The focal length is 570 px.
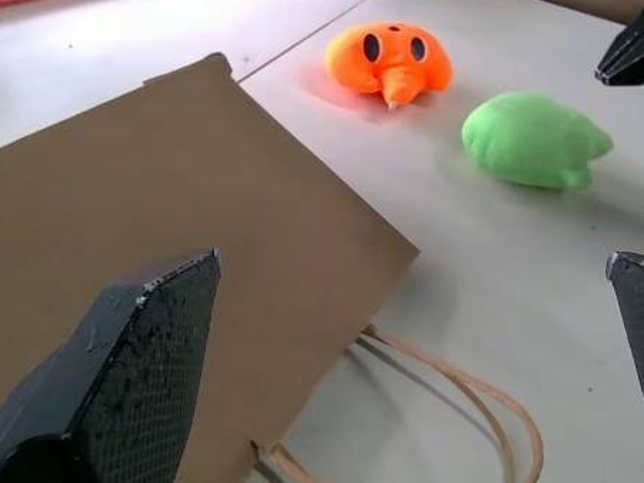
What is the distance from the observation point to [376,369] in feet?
0.847

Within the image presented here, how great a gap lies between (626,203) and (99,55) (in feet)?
1.345

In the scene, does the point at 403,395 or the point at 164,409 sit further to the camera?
the point at 403,395

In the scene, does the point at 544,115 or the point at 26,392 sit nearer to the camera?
the point at 26,392

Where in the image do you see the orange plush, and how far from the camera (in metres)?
(387, 62), 0.422 metres

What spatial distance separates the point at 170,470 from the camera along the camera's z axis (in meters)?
0.077

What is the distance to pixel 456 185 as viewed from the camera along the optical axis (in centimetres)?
37.2

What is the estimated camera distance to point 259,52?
47.7cm

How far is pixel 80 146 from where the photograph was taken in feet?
0.769

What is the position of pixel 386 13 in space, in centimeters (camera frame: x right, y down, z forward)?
(6.7, -23.9, 58.0)

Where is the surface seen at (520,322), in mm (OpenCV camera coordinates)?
(103, 42, 287)

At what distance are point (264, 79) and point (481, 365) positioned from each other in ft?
0.938

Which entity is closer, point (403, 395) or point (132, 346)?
point (132, 346)

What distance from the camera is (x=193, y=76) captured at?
283 mm

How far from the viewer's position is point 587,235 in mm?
349

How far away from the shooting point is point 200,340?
0.092 metres

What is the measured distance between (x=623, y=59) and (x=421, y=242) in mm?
140
